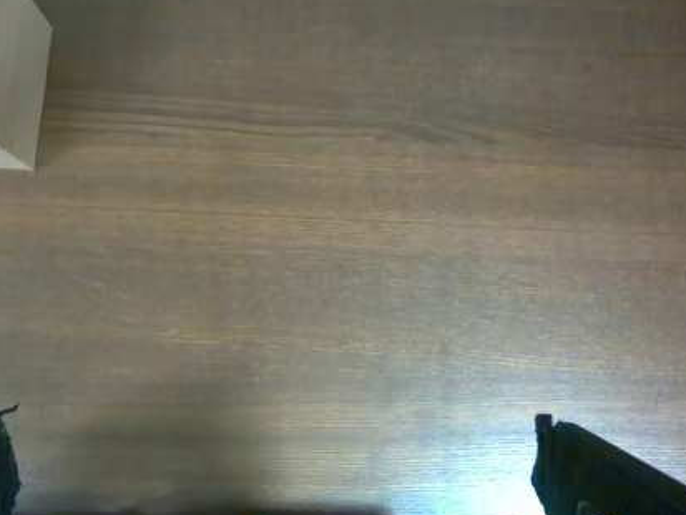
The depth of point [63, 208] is 43.0 centimetres.
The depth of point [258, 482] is 41.7 centimetres.
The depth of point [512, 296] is 46.6 centimetres.
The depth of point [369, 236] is 45.9 centimetres.
